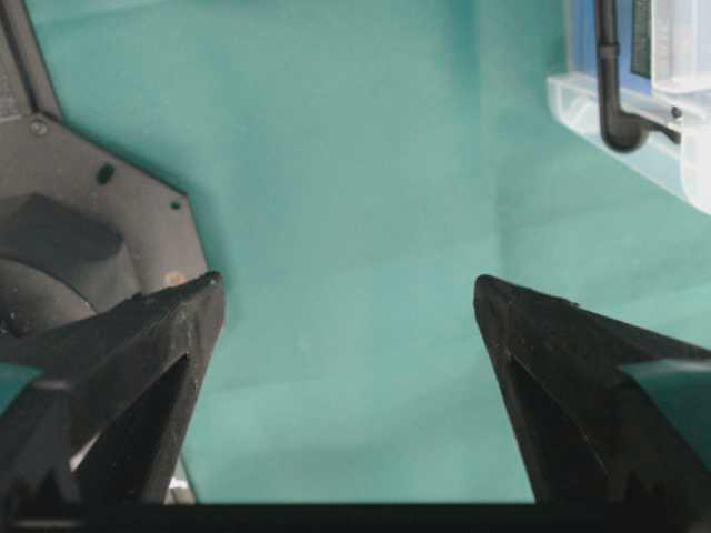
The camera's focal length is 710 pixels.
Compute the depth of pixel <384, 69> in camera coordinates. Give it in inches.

Approx. 15.6 in.

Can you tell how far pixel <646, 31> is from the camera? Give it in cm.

Approx. 31.4 cm.

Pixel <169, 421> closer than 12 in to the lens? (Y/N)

Y.

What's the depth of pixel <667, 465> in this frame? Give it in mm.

Approx. 88 mm.

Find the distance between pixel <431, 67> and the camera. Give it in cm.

Approx. 40.0 cm.

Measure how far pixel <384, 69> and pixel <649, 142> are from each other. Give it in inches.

Approx. 5.8 in.

